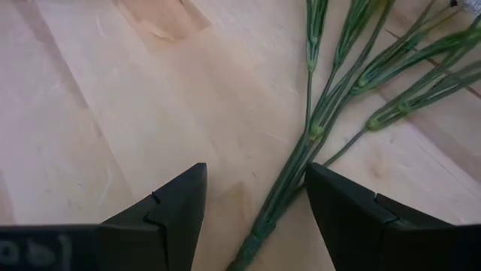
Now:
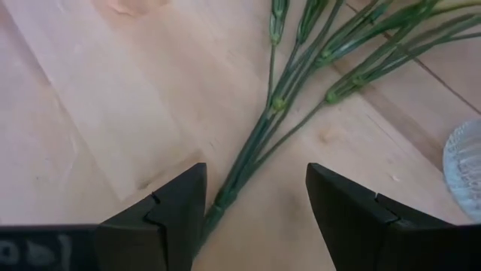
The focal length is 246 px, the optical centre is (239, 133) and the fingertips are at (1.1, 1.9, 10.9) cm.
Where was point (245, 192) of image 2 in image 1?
[286, 222]
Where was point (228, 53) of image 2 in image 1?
[269, 80]
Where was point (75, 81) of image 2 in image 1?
[112, 104]
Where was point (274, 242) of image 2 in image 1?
out of view
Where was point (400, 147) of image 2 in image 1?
[463, 185]
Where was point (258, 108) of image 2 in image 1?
[298, 135]
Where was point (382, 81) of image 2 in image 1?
[435, 111]
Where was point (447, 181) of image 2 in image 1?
out of view
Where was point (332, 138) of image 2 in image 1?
[386, 172]
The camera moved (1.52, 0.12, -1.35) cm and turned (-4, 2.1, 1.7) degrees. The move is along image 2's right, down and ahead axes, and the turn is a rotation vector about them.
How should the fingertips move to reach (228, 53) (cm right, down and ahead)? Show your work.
Match in image 1: (269, 80)
Lens distortion: small
Corrected for the turn = (269, 80) rotated by (4, -2.1, -1.7) degrees = (258, 61)
Parallax in x = 258 - 228 = 30 px
Pixels from centre = 258 - 239 = 19 px
Depth = (focal length * move right - pixels from centre * move ahead) / parallax = (246 * 1.52 - 19 * (-1.35)) / 30 = (373.92 - (-25.65)) / 30 = 399.57 / 30 = 13.3 cm
Right of the camera = (x - centre x) * depth / focal length = (228 - 239) * 13.3 / 246 = -0.6 cm
Down from the camera = (y - centre y) * depth / focal length = (53 - 133) * 13.3 / 246 = -4.3 cm
From the fingertips = (right, down, depth) - fingertips = (-0.6, -4.3, 13.3) - (1.1, 1.9, 10.9) = (-1.7, -6.2, 2.4) cm
If I closed now, would that point be between the fingertips? no
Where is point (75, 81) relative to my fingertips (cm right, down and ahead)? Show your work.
Match in image 1: (112, 104)
Lens distortion: too large to triangulate
Depth by eye ≈ 13.2 cm
Right of the camera = (x - centre x) * depth / focal length = (75 - 239) * 13.2 / 246 = -8.8 cm
Down from the camera = (y - centre y) * depth / focal length = (81 - 133) * 13.2 / 246 = -2.8 cm
From the fingertips = (right, down, depth) - fingertips = (-8.8, -2.8, 13.2) - (1.1, 1.9, 10.9) = (-9.9, -4.7, 2.3) cm
If I closed now, would that point be between the fingertips? no
